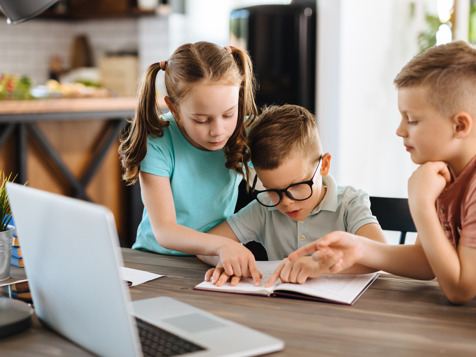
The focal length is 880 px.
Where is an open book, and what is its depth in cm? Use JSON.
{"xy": [304, 291], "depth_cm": 146.8}
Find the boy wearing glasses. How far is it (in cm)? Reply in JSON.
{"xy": [291, 197], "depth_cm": 169.4}
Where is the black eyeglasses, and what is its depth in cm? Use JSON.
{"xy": [289, 191], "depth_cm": 169.7}
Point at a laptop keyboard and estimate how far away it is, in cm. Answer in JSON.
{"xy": [162, 342], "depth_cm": 126.9}
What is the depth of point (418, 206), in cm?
145.6
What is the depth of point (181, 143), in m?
1.840
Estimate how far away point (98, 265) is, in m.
1.174
